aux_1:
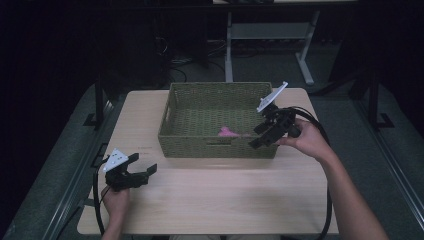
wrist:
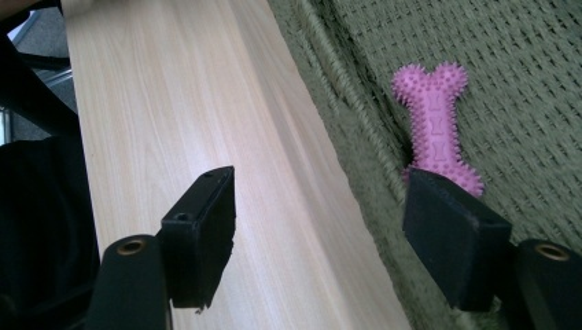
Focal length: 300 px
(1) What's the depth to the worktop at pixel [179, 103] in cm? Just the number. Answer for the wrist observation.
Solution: 31.3
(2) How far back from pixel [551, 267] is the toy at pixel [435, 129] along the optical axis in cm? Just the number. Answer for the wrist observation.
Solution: 16.6
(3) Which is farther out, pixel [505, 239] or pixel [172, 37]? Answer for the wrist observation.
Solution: pixel [172, 37]
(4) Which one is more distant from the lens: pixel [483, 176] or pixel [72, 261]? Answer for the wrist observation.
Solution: pixel [72, 261]
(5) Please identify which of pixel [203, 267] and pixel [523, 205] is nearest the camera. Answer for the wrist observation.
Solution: pixel [203, 267]
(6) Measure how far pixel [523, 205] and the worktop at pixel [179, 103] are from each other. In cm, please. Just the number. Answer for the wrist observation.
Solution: 32.2
